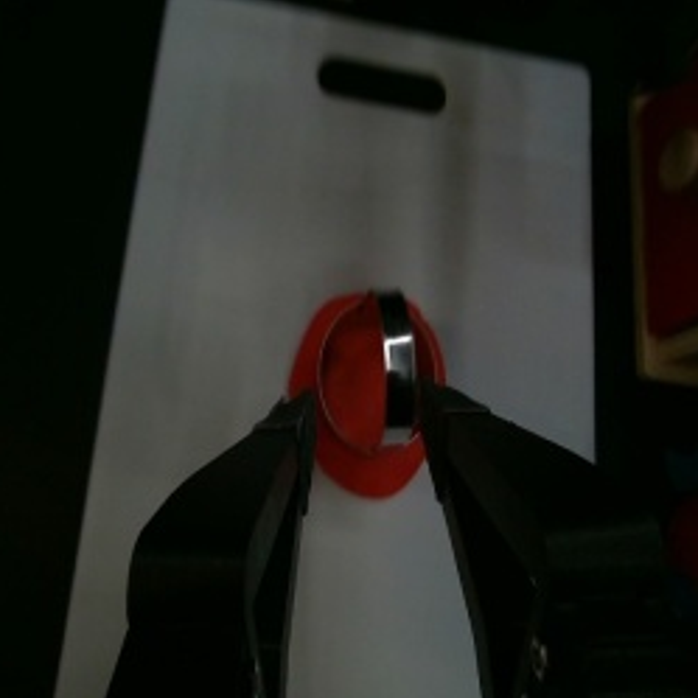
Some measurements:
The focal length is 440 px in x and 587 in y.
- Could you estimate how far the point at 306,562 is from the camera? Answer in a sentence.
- In this image, the depth of the point at 306,562 is roughly 9.6 in.
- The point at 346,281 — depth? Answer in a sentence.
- The z-distance from the camera to the point at 346,281 is 11.4 in.
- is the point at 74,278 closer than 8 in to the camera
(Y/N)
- N
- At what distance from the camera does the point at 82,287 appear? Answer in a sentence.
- Looking through the camera, the point at 82,287 is about 11.0 in away.
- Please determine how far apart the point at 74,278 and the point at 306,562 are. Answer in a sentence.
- The point at 74,278 and the point at 306,562 are 7.9 in apart.
